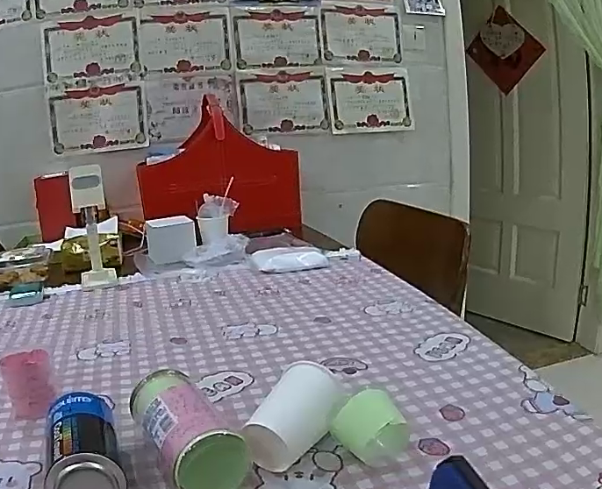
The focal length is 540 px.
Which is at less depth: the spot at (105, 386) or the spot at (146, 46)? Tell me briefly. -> The spot at (105, 386), by the look of it.
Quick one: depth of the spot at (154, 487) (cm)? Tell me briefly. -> Roughly 41 cm.
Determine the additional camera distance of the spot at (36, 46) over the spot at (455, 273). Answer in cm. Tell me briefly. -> Around 30 cm deeper.
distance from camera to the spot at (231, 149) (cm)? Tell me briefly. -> Roughly 135 cm from the viewpoint.
